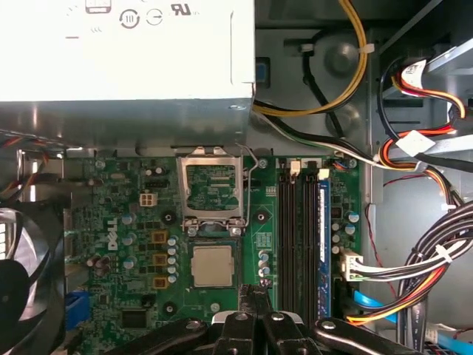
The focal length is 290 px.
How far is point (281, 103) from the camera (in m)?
0.246
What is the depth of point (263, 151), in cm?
24.6
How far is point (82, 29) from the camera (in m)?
0.096
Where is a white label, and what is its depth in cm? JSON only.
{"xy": [112, 229], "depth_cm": 23.9}
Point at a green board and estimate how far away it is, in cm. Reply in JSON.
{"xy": [117, 291], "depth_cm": 23.9}
